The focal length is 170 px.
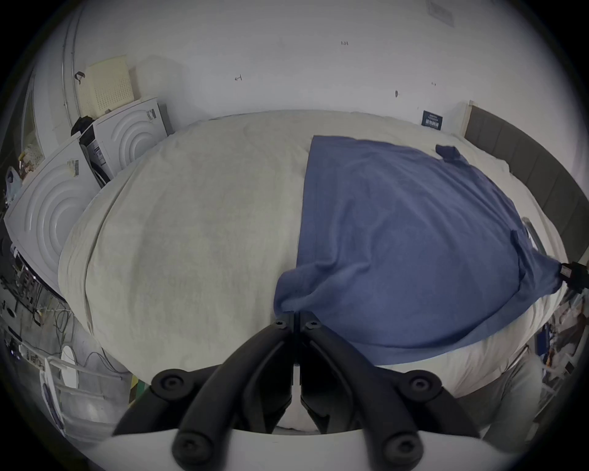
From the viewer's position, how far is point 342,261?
18.8 centimetres

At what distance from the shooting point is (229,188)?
291 mm

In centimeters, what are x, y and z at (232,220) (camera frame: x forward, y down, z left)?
(23.9, -2.2, 9.0)

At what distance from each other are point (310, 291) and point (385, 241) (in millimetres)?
116

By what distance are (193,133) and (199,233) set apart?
0.744 m

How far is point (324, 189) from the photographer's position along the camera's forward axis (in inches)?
10.53

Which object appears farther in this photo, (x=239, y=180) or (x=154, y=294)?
(x=239, y=180)

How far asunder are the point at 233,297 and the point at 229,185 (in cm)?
20.9

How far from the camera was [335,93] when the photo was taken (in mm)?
797

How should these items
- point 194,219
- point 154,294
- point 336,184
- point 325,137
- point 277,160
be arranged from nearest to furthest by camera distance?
point 154,294 → point 194,219 → point 336,184 → point 277,160 → point 325,137

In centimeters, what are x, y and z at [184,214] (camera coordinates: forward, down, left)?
(25.5, -3.7, 18.6)

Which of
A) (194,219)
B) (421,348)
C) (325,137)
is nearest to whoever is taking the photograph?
(421,348)

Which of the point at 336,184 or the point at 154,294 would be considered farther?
the point at 336,184

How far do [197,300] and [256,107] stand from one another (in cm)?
116.1

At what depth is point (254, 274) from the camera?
0.607 feet

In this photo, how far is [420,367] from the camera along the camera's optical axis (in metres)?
0.109

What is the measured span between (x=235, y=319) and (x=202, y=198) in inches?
8.66

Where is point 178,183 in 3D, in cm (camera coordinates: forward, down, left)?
(32.6, -11.9, 26.3)

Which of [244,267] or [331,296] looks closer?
[331,296]

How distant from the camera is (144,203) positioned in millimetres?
292

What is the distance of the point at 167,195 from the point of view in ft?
0.980

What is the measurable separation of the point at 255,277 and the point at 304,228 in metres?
0.086

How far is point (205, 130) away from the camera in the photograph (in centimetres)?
64.5
